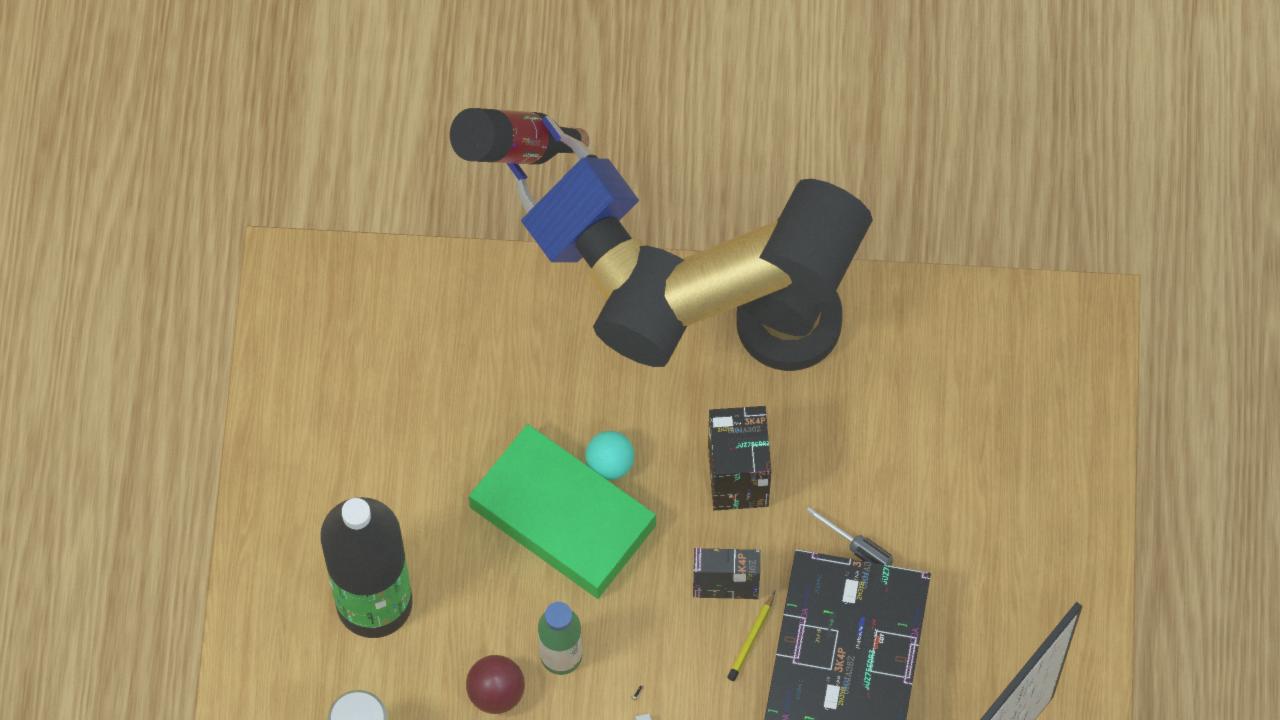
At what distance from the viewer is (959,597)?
4648 millimetres

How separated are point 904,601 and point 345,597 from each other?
0.629 meters

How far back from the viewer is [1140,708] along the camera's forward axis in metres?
5.291

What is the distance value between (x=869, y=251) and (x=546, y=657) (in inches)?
45.24

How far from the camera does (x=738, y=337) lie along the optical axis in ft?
15.637

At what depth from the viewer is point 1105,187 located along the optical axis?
5562 mm

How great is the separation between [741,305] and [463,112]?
39.1 centimetres

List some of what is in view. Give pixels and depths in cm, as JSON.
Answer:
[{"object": "pencil", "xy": [750, 639], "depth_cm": 462.1}, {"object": "bottle", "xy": [367, 567], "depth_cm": 441.1}]

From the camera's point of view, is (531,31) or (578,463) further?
(531,31)

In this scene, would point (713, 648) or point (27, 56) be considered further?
point (27, 56)

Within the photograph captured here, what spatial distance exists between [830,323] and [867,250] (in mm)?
807

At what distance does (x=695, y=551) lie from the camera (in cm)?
457.1

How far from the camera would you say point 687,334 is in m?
4.768

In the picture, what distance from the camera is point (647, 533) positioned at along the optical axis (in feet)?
15.300

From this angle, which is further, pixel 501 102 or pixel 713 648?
pixel 501 102

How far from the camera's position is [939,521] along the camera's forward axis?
468.2 cm

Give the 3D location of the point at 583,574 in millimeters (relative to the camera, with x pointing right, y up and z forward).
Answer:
(-64, -243, 4615)

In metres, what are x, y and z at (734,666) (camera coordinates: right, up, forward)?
(0.107, -0.347, 4.609)
